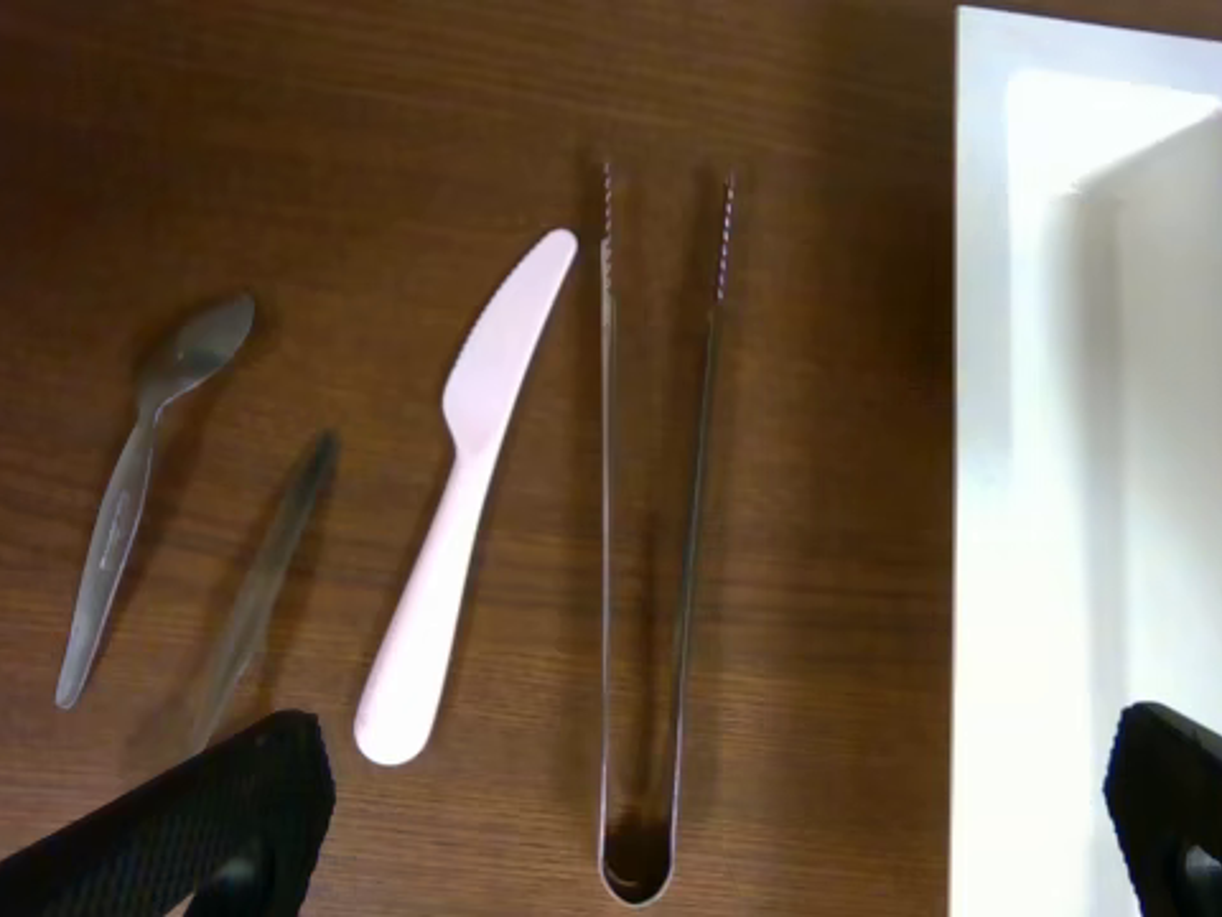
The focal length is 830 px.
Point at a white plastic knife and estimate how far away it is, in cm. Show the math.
Pixel: (398, 711)
Edge pixels: (377, 762), (531, 250)
Size in the image = sqrt((531 - 377)^2 + (762 - 250)^2) = 535 px
Actual size ≈ 16.4 cm
Depth = focal length * actual size / size in the image = 830 * 16.4 / 535 = 25.4 cm
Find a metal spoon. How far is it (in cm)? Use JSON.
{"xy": [204, 342], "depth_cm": 25.6}
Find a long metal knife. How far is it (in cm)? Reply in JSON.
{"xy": [240, 645], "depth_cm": 24.2}
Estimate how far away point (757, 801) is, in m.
0.251
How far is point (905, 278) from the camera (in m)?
0.287
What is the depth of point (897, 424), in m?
0.277
